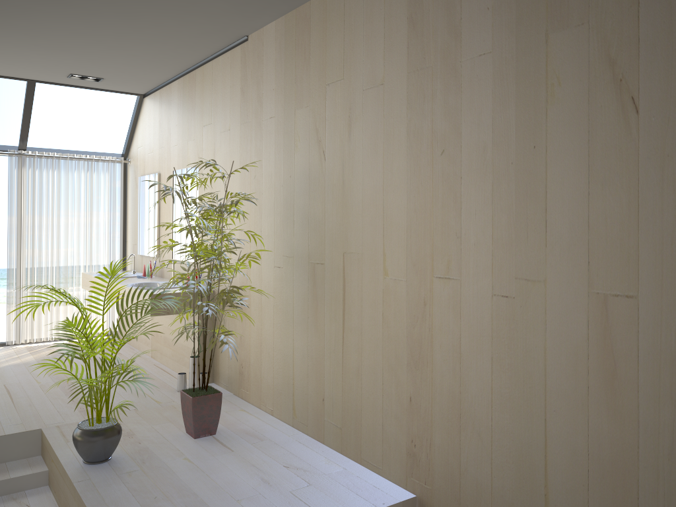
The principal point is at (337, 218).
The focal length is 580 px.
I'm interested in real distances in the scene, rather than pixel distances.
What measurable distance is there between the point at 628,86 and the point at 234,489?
254 centimetres

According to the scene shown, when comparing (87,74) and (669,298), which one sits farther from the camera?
(87,74)

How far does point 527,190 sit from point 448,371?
3.04 ft

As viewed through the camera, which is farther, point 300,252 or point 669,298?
point 300,252

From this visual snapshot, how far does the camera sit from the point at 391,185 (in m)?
3.06

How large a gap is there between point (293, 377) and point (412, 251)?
143cm

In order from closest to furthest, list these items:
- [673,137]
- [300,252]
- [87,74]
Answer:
[673,137] → [300,252] → [87,74]

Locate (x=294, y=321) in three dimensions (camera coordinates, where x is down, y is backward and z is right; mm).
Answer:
(674, -3837, -288)

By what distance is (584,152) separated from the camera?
2.17 m

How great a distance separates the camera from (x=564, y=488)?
2220mm

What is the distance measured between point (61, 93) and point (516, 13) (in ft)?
51.9

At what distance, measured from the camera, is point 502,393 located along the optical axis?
246cm

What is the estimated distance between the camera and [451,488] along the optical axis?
269 centimetres

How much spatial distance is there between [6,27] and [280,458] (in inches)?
141

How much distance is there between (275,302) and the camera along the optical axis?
4.04m

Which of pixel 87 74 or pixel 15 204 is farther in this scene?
pixel 15 204

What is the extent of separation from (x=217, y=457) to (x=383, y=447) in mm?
969

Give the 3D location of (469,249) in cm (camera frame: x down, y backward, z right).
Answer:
(14, -261, 59)

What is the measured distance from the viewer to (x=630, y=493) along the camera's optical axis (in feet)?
6.61

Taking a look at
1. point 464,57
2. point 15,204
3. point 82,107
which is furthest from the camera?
point 82,107

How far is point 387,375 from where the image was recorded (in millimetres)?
3067

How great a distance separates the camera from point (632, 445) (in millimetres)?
2009

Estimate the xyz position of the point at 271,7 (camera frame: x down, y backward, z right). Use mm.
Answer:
(-1387, -3843, -436)
